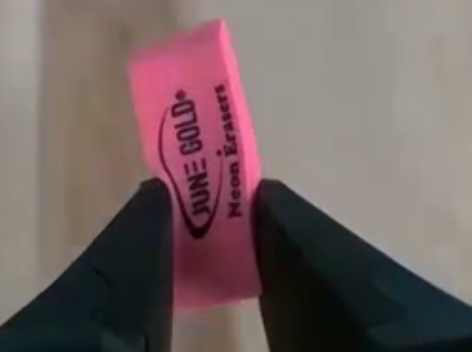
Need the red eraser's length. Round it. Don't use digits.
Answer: Five centimetres.
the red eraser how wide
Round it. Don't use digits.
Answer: Two centimetres.
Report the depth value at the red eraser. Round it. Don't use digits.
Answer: Eleven centimetres.
